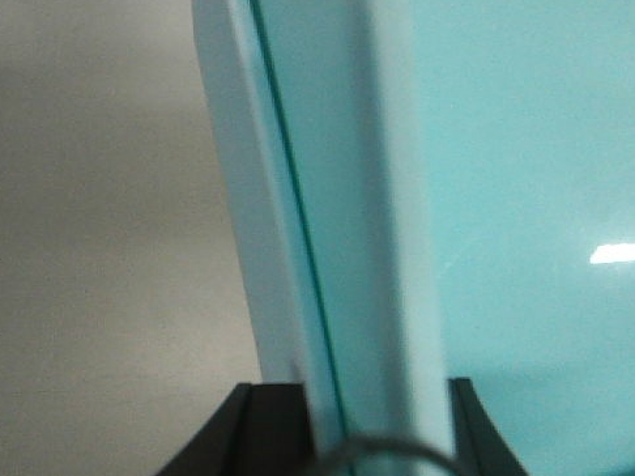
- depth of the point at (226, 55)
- 0.144 m
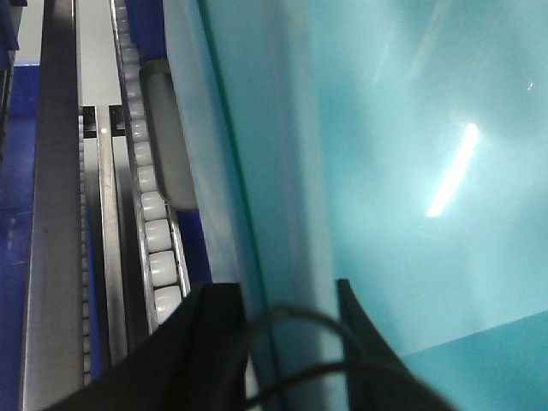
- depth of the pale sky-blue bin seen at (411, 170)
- 0.224 m
